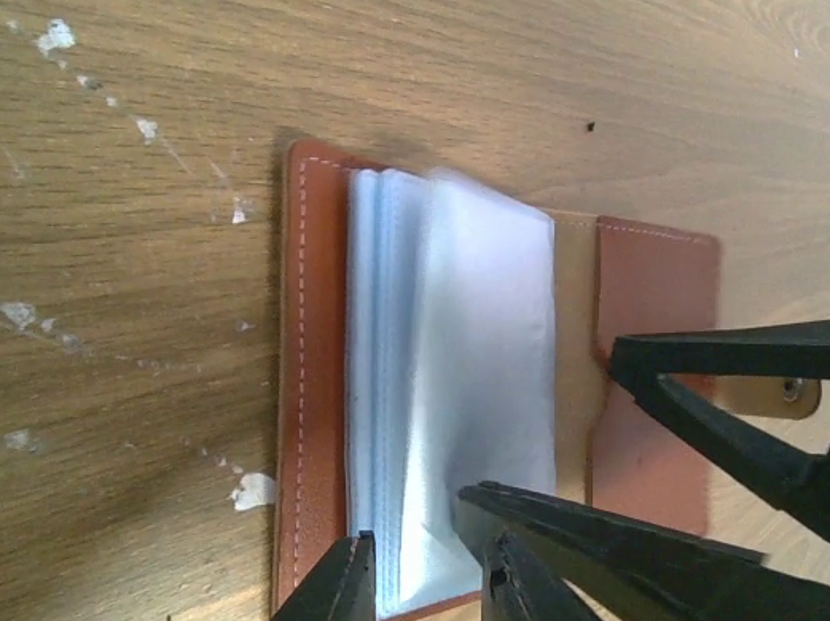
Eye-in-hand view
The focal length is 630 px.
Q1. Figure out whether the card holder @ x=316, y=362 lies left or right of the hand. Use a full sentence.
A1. In this image, the card holder @ x=316, y=362 sits on the gripper's left.

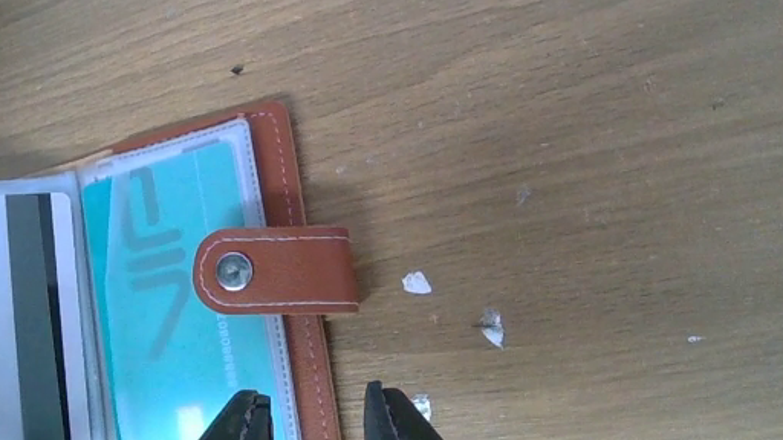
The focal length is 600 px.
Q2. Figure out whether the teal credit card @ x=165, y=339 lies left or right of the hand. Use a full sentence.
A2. In this image, the teal credit card @ x=165, y=339 sits on the gripper's left.

